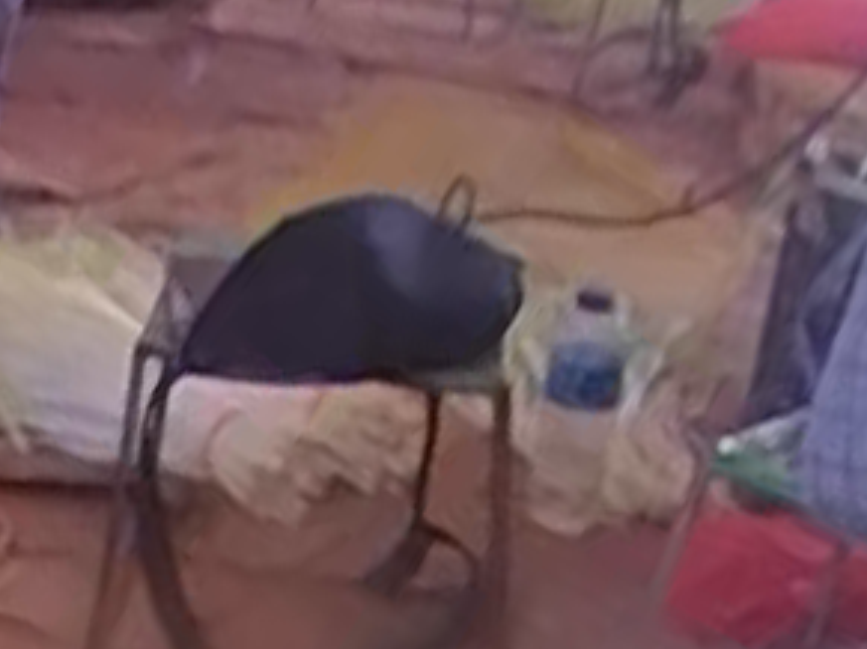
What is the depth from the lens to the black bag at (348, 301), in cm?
141.1
